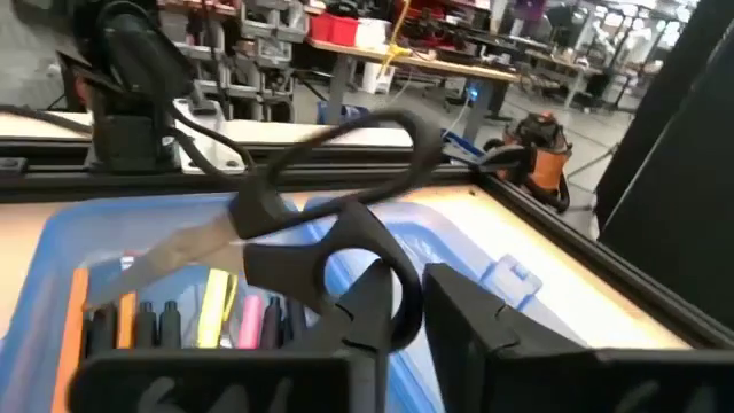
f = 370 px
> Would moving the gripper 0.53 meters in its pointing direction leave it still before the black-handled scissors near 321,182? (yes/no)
no
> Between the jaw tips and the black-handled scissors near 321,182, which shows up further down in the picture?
the jaw tips
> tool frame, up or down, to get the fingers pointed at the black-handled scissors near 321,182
down
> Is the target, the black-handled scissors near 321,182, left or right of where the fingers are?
left
